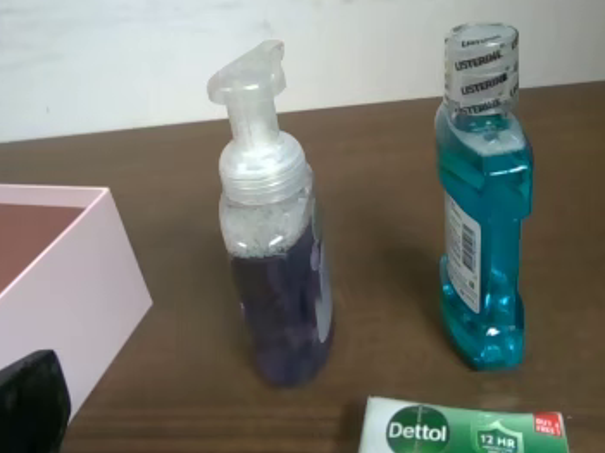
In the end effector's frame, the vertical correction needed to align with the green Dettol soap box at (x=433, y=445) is 13 cm down.
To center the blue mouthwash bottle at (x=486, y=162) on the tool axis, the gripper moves 6 cm right and 2 cm down.
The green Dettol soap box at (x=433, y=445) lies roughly 16 cm from the fingertips.
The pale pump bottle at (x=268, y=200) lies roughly 16 cm from the fingertips.
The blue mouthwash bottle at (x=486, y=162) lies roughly 16 cm from the fingertips.
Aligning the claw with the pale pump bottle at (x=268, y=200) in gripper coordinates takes 3 cm left and 4 cm down.
